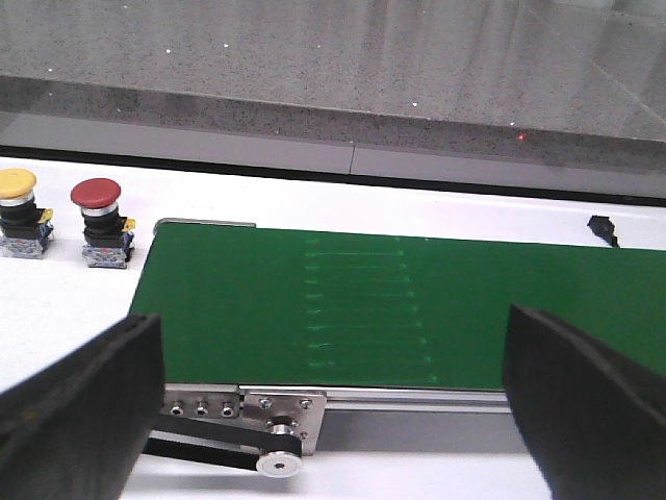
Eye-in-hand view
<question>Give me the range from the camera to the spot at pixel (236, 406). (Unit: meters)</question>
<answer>It's about 0.307 meters away.</answer>
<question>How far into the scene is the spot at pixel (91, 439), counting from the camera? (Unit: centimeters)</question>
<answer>Roughly 7.4 centimeters from the viewpoint.</answer>
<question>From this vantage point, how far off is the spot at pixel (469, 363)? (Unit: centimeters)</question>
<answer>33.9 centimeters, roughly.</answer>
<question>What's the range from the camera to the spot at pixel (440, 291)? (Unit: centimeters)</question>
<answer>I'd estimate 39.0 centimeters.</answer>
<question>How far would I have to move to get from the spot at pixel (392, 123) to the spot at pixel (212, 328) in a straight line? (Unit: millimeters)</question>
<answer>It comes to 328 millimeters.</answer>
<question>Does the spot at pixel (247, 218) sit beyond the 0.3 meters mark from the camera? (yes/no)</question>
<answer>yes</answer>
